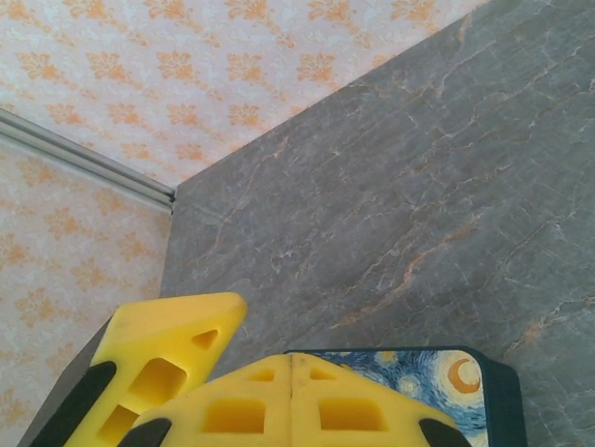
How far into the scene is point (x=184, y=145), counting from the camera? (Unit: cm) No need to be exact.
69 cm
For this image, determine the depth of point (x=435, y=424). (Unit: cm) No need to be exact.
6 cm
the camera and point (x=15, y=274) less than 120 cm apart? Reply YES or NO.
YES
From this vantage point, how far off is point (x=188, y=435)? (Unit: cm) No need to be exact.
6 cm
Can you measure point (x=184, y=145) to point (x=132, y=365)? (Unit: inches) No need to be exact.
25 in
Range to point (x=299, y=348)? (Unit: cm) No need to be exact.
44 cm
